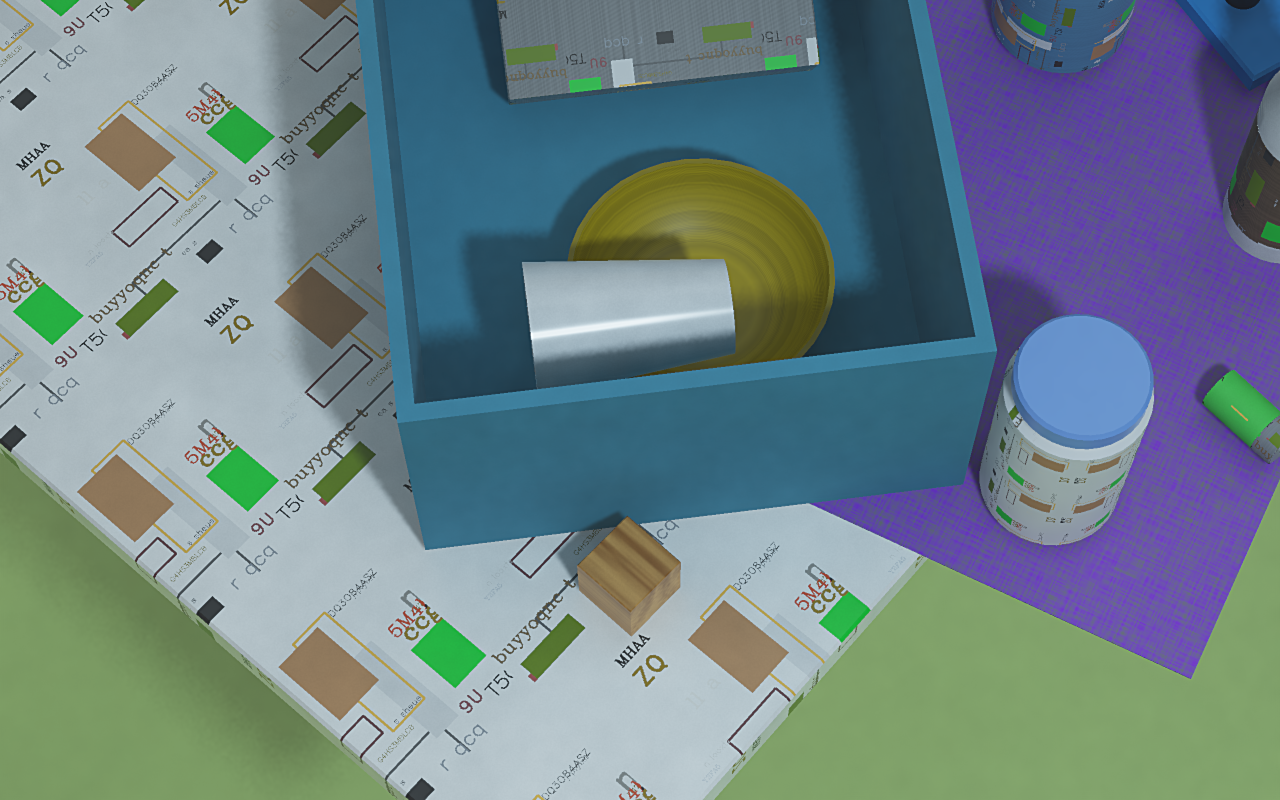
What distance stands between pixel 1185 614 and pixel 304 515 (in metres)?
0.486

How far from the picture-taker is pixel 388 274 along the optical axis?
1.366 meters

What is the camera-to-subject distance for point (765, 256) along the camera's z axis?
1547 mm

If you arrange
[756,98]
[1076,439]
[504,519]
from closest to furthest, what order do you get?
[1076,439]
[504,519]
[756,98]

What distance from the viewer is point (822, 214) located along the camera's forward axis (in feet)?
5.145

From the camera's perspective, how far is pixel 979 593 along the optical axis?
7.784ft

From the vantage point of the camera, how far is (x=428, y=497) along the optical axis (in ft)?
4.659

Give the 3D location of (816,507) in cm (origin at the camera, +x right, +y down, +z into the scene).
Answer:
(9.8, 6.0, 149.5)

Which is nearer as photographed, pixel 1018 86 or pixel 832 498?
pixel 832 498

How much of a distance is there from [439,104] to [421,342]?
0.157 meters

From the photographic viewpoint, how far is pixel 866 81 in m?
1.606

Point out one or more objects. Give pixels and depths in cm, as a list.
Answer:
- cube [629, 575]: 143.7 cm
- jar [1066, 429]: 135.7 cm

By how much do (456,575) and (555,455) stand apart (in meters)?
0.125

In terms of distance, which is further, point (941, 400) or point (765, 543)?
point (765, 543)

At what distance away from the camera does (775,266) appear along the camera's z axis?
154.4 cm

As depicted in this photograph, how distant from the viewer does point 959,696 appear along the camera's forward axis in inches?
91.85

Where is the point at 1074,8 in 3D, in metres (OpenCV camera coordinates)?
(0.248, -0.223, 1.541)

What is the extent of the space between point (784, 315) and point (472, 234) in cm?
18.8
